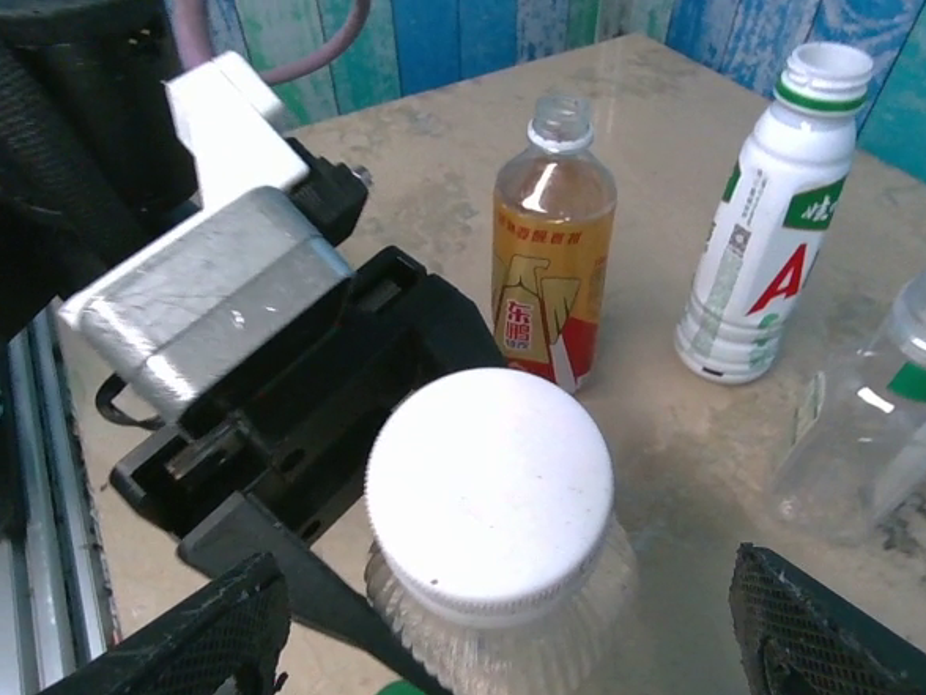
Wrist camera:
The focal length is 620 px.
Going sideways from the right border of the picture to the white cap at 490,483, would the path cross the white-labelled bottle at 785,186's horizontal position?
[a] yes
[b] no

a

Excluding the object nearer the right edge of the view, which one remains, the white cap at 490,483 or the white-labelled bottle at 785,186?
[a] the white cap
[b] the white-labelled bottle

a

